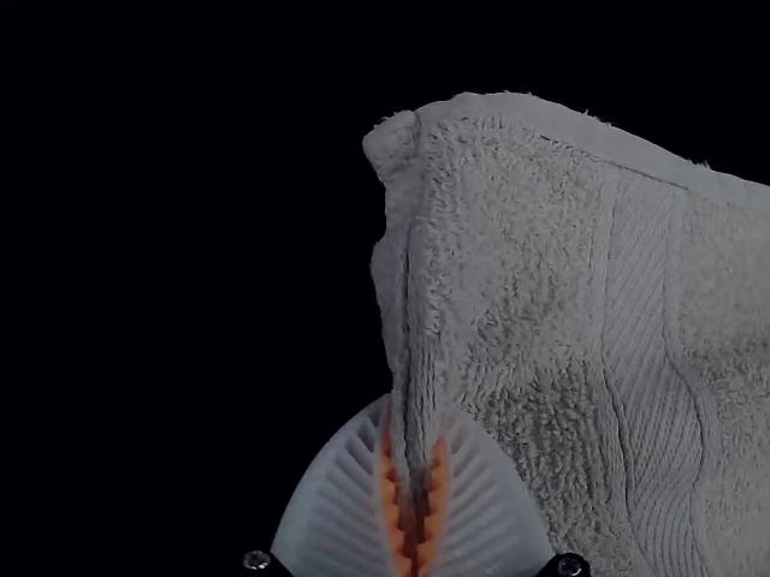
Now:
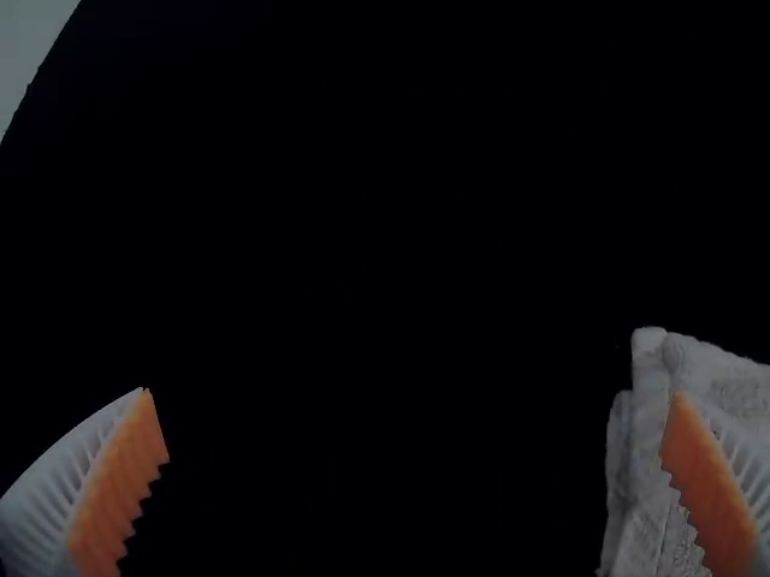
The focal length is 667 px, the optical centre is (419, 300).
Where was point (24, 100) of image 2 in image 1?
out of view
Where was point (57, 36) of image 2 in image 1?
out of view
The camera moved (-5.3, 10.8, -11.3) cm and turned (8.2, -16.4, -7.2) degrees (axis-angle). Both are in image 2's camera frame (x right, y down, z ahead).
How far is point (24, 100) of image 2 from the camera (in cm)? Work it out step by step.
Same point in image 1: out of view, so can't triangulate
Depth ≈ 35.2 cm
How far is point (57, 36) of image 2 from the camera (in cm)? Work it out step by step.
Same point in image 1: out of view, so can't triangulate
Depth ≈ 41.7 cm
